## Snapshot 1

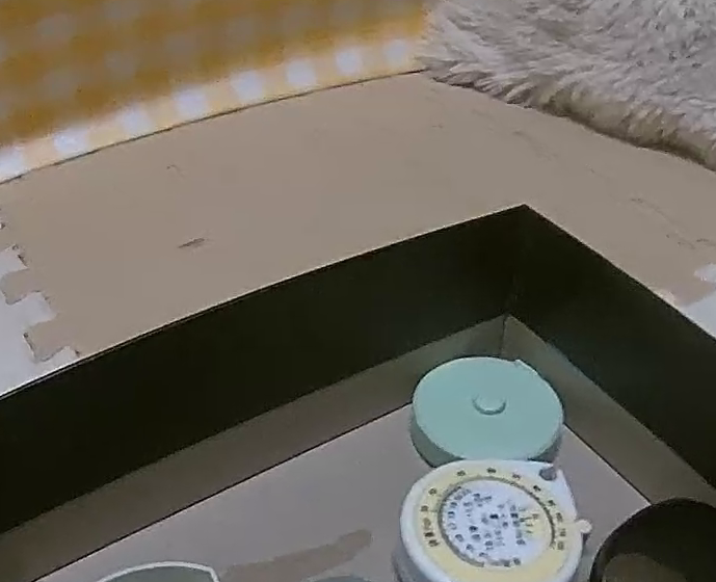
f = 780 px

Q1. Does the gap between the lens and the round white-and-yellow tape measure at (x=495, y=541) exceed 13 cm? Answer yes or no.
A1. Yes.

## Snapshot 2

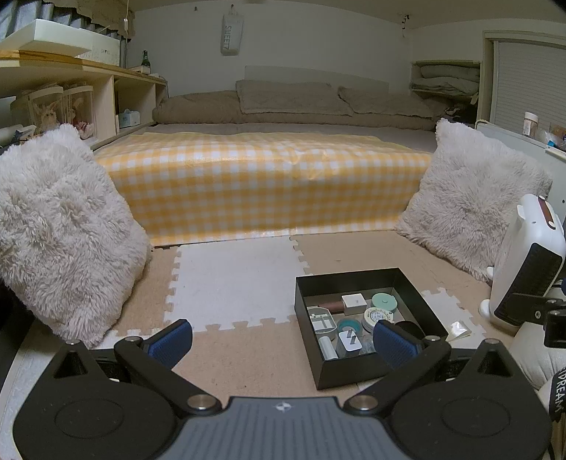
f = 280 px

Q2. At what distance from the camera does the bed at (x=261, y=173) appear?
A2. Roughly 60.1 cm from the viewpoint.

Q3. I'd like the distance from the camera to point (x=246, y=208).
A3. I'd estimate 65.4 cm.

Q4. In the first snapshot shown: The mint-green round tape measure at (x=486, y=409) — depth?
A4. Maybe 24.6 cm.

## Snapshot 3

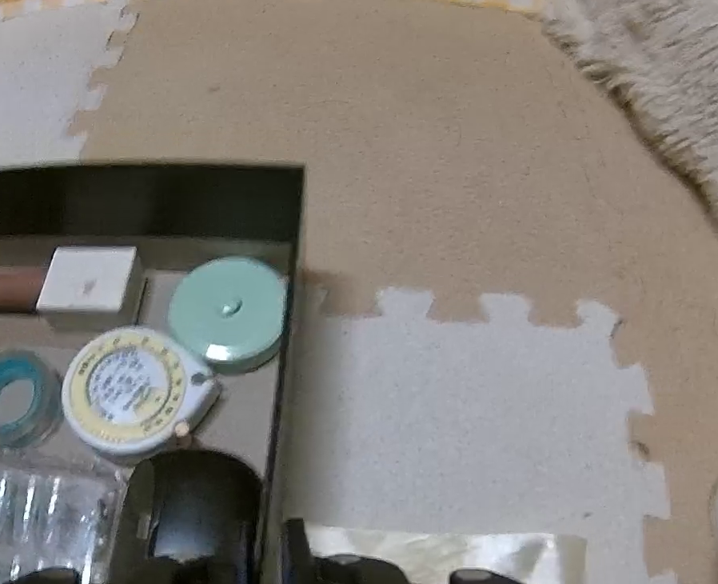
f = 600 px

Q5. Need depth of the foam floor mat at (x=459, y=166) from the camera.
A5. Around 31.5 cm.

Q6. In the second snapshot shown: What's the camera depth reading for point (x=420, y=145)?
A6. The camera is 139.0 cm from point (x=420, y=145).

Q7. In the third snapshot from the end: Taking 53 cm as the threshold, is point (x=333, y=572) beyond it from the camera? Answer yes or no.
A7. No.

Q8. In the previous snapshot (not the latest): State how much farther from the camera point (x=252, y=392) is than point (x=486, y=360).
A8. Depth difference is 25.1 cm.

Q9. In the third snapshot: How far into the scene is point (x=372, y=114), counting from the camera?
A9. Maybe 33.4 cm.

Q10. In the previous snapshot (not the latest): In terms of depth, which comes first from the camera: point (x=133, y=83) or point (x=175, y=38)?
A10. Point (x=133, y=83) sits closer.

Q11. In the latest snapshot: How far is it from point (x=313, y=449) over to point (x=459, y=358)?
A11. Close to 7.3 cm.

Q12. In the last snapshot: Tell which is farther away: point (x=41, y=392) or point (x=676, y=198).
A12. The farther one is point (x=676, y=198).

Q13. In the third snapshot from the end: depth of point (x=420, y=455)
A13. Point (x=420, y=455) sits about 24.8 cm away.

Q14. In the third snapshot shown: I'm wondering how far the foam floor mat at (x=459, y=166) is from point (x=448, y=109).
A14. Approximately 5.1 cm.

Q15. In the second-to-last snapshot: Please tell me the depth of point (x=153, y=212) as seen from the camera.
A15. Looks like 61.1 cm.

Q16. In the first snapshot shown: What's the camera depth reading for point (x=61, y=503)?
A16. It's roughly 19.9 cm from the lens.

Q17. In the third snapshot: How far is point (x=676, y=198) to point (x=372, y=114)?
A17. 18.9 cm or so.

